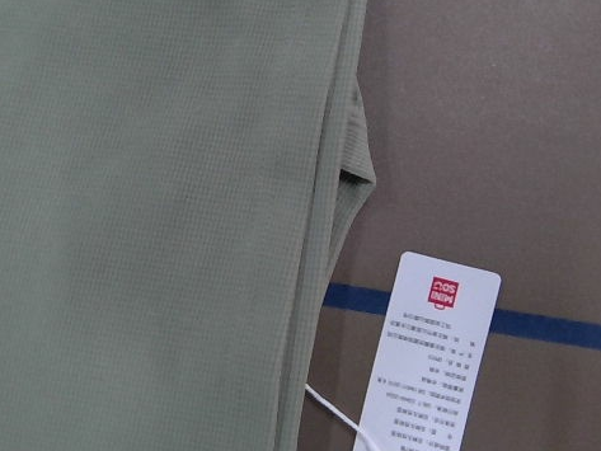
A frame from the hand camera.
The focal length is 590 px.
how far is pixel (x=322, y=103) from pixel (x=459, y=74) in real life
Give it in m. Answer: Best guess: 0.061 metres.
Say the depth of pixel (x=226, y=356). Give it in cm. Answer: Depth: 22.6 centimetres.
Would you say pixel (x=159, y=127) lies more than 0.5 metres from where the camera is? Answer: No
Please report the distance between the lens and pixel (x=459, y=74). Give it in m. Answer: 0.248 metres from the camera.
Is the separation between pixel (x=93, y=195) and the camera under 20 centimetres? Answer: No
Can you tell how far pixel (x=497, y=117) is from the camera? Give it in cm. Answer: About 24.4 centimetres.
